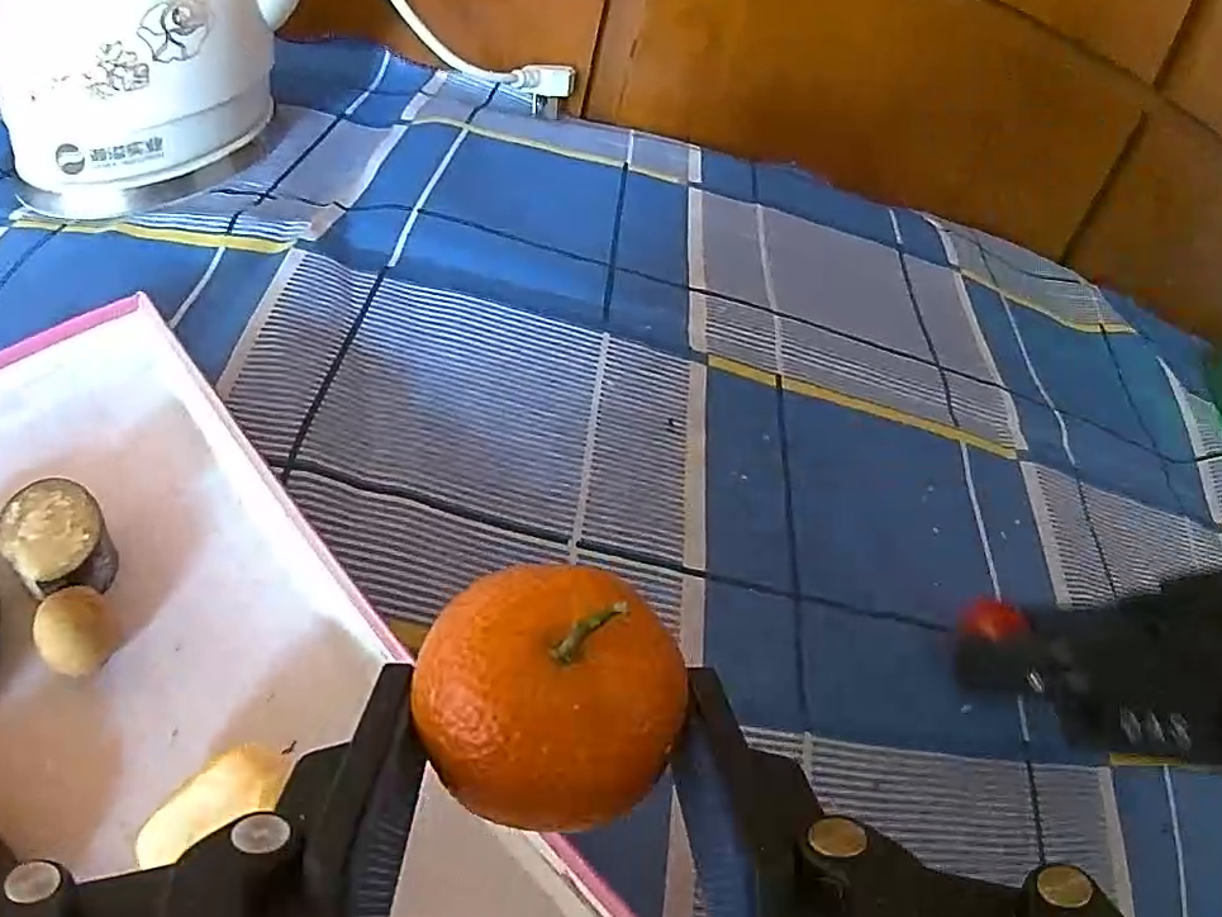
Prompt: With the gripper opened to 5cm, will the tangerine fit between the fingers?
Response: Yep.

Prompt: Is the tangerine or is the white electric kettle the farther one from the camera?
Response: white electric kettle

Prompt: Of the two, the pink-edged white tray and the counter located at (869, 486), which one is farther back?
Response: counter

